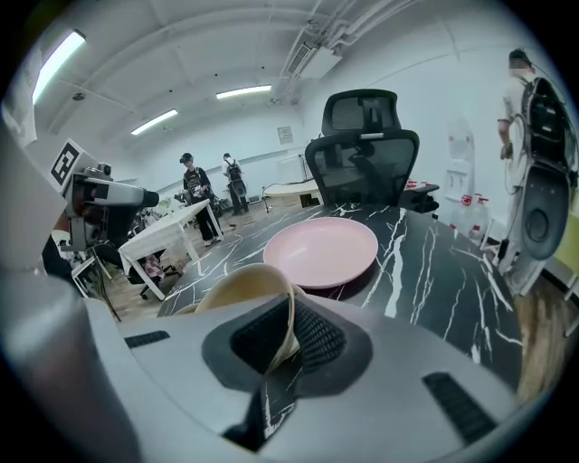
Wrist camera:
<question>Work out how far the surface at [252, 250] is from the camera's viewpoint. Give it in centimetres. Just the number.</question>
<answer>38.8</answer>
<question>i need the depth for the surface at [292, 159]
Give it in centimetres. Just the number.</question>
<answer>112.2</answer>
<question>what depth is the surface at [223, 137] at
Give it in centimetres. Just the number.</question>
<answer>350.2</answer>
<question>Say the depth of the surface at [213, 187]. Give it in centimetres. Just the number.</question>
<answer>403.7</answer>
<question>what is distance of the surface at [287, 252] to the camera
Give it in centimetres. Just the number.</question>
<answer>33.1</answer>
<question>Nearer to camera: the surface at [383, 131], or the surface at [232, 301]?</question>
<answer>surface at [232, 301]</answer>
